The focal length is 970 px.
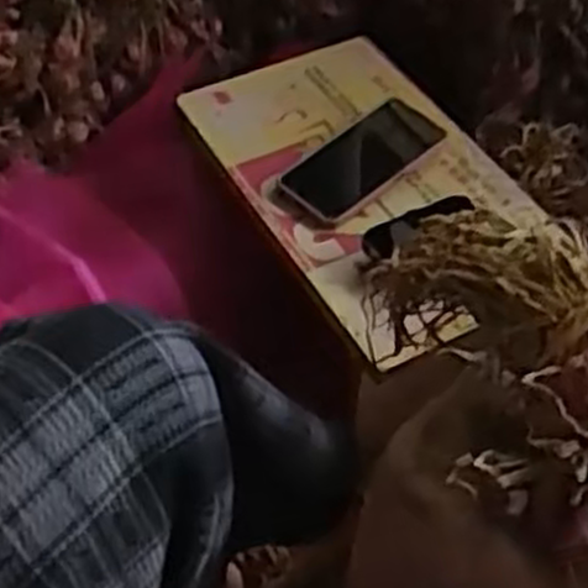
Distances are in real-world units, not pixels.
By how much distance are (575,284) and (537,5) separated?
0.60 metres

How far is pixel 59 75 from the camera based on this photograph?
100.3 cm

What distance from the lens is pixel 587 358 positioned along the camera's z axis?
0.51 m

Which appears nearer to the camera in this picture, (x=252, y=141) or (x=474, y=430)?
(x=474, y=430)

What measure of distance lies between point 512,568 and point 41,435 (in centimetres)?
30.3

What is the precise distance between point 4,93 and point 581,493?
0.72m

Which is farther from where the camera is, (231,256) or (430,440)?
(231,256)

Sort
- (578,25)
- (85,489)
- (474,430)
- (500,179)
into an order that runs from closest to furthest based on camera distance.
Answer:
(85,489)
(474,430)
(500,179)
(578,25)

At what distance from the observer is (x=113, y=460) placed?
386mm

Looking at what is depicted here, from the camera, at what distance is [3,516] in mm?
367

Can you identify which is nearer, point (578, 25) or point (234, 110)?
point (234, 110)

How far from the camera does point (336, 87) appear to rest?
1016 mm

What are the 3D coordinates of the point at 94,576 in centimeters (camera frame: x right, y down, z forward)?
(-8.1, 11.4, 38.5)

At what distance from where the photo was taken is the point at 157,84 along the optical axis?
3.389 feet

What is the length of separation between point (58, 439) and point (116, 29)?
0.74 meters

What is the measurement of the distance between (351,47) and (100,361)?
738mm

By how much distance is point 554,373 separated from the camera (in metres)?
0.52

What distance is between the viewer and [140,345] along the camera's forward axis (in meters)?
0.41

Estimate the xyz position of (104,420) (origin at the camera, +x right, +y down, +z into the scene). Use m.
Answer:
(-0.077, 0.052, 0.390)

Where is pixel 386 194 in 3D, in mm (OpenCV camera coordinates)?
(84, -91, 900)

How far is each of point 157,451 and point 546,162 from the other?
645 mm

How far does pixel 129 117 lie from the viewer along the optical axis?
102.3 cm

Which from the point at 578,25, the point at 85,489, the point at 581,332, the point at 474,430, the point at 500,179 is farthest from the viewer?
the point at 578,25
